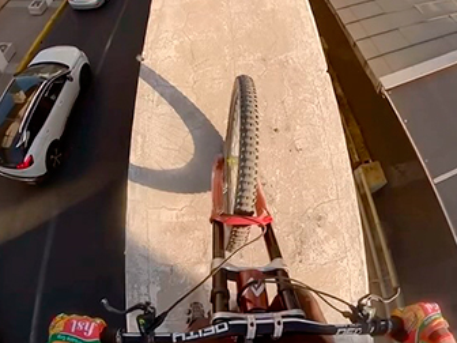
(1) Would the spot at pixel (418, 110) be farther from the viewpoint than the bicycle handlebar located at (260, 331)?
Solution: yes
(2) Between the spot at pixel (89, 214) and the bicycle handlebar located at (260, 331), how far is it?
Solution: approximately 54.7 cm
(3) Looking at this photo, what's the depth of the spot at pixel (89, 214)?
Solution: approximately 116.1 cm
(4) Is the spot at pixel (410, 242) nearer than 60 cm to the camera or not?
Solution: no
